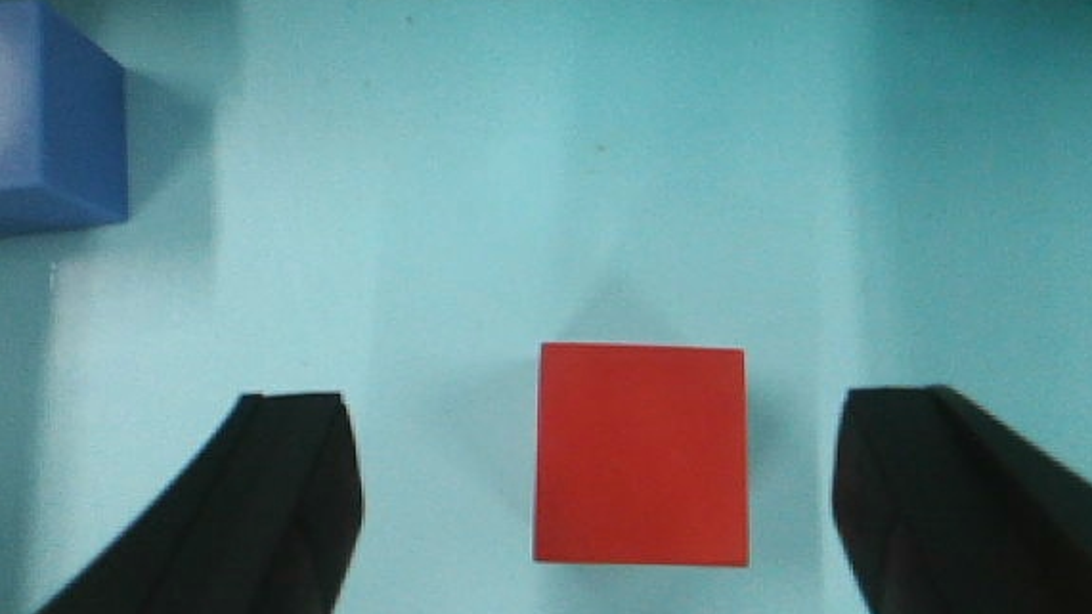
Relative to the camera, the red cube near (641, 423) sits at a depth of 6.2 in.
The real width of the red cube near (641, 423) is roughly 1.4 in.
